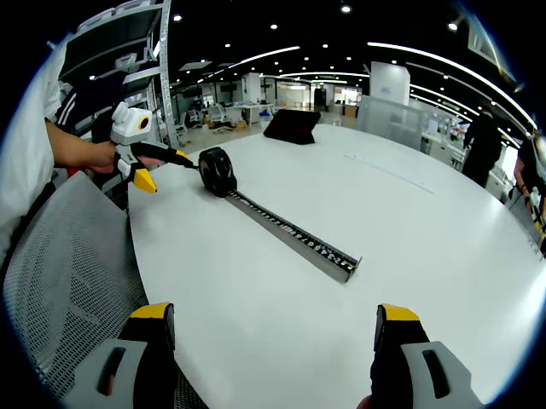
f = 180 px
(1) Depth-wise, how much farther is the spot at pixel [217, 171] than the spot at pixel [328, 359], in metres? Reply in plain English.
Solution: Around 0.187m, I think.
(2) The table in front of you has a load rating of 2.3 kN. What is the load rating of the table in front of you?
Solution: 2.3 kN
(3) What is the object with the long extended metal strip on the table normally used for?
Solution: Measuring lengths
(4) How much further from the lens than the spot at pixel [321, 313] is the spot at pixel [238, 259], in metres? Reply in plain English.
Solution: The spot at pixel [238, 259] sits 0.057m further back.
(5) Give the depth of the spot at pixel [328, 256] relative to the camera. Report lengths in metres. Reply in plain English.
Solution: That's 0.195m.
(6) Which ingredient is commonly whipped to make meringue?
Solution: Egg whites
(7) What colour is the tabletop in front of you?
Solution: White
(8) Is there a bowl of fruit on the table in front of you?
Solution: No
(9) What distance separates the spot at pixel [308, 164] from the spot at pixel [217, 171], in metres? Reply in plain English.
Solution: 0.229m
